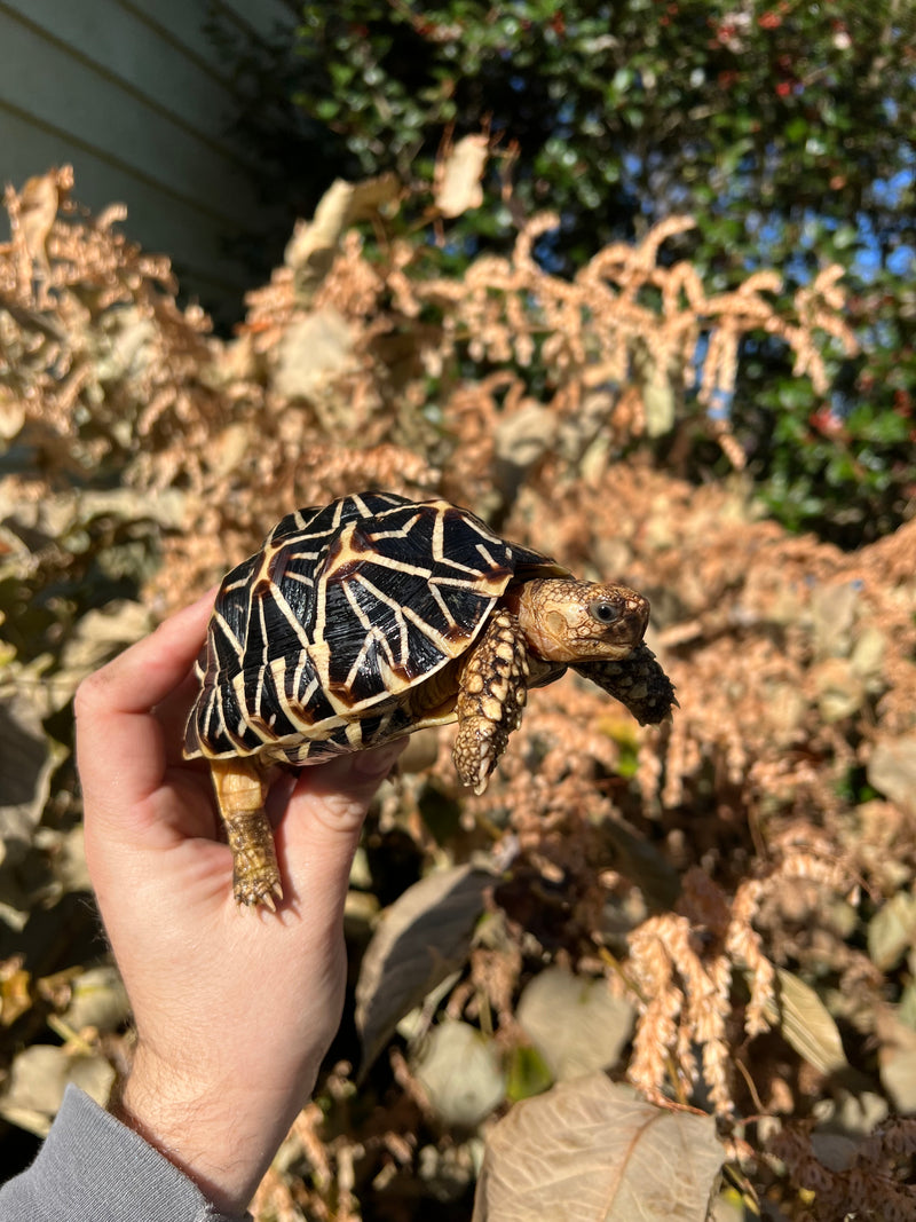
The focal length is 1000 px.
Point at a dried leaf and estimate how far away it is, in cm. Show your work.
Location: (417, 948)
Endpoints: (363, 1071), (471, 865)
Size in the image = sqrt((471 - 363)^2 + (1071 - 865)^2) = 233 px
Actual size ≈ 8.5 cm
Depth = focal length * actual size / size in the image = 1000 * 8.5 / 233 = 36.5 cm
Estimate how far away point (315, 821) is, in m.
0.336
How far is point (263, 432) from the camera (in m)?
0.452
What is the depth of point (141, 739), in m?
0.332
